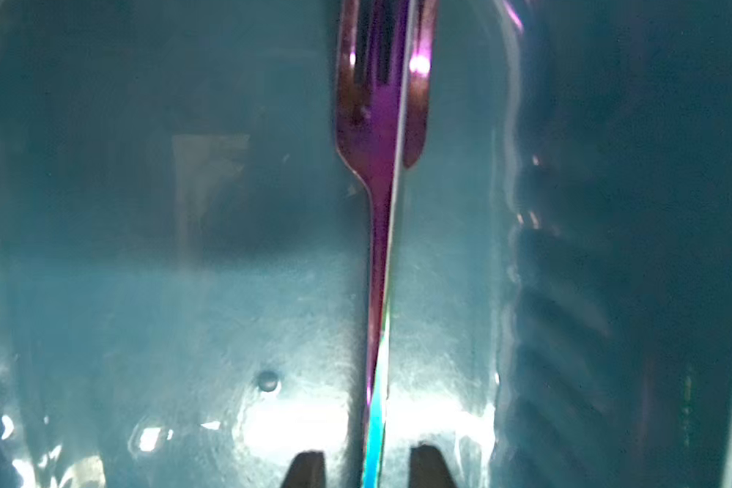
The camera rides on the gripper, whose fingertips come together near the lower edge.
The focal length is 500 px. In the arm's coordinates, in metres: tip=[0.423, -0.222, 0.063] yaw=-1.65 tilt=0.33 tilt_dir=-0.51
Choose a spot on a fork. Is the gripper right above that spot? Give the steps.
Fork: pixel (381, 79)
Going straight down, the gripper lands at: (331, 369)
Error right in the picture ~ 0.011 m
Error up in the picture ~ 0.072 m
Picture right, in the arm's axes = (cos(yaw), sin(yaw)) = (cos(-1.65), sin(-1.65)) = (-0.079, -0.997)
Picture up, in the arm's axes = (-sin(yaw), cos(yaw)) = (0.997, -0.079)
Move = error right * picture right + error up * picture up = 0.011 * (-0.079, -0.997) + 0.072 * (0.997, -0.079) = (0.071, -0.017) m
New position = tip + move = (0.423, -0.222) + (0.071, -0.017) = (0.494, -0.239) m
Distance to move = sqrt(0.071**2 + (-0.017)**2) = 0.073 m
Lined up (within 0.02 m)? 0.073 >= 0.02, so no
